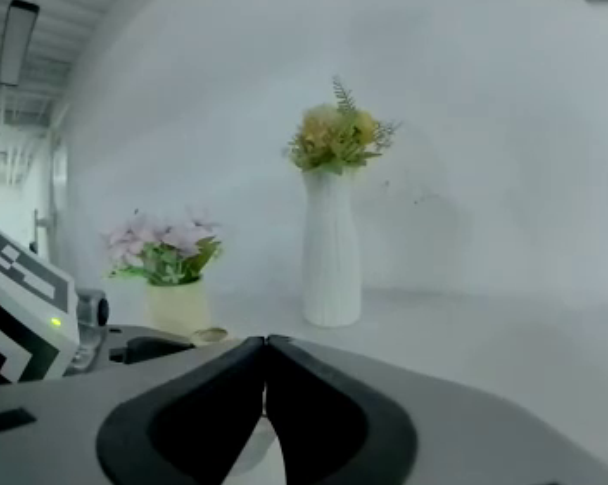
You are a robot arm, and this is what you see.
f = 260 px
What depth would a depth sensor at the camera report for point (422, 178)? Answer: 18.2 inches
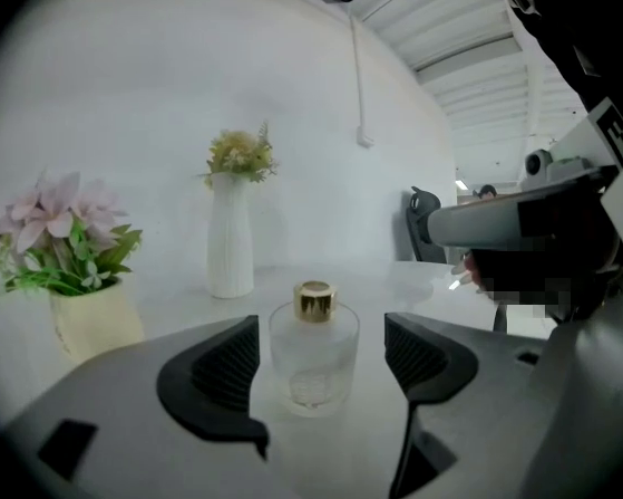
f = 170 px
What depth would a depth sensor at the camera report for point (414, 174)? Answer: 35.4 inches
